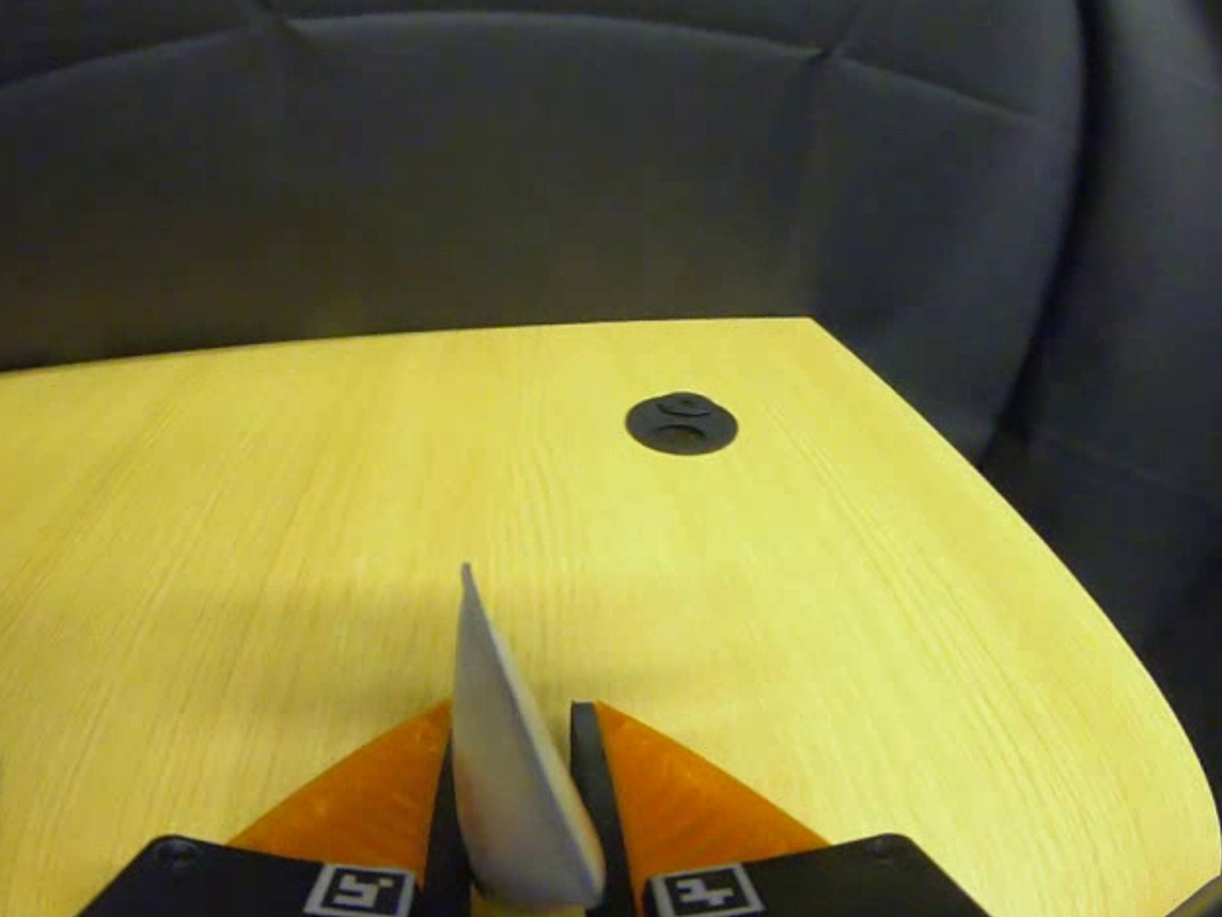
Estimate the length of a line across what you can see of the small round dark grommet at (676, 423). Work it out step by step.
Real size ≈ 5.6 cm
Opposite edges: (624, 423), (736, 423)
Size in the image = 736 - 624 = 112 px
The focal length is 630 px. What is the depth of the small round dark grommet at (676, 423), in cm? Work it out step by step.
Distance from the camera = focal length * real size / size in the image = 630 * 5.6 / 112 = 31.5 cm
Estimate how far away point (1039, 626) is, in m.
0.160
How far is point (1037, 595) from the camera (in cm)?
17.3
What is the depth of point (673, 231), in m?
0.362
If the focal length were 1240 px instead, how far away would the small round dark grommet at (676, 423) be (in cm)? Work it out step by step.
Distance from the camera = focal length * real size / size in the image = 1240 * 5.6 / 112 = 62.0 cm
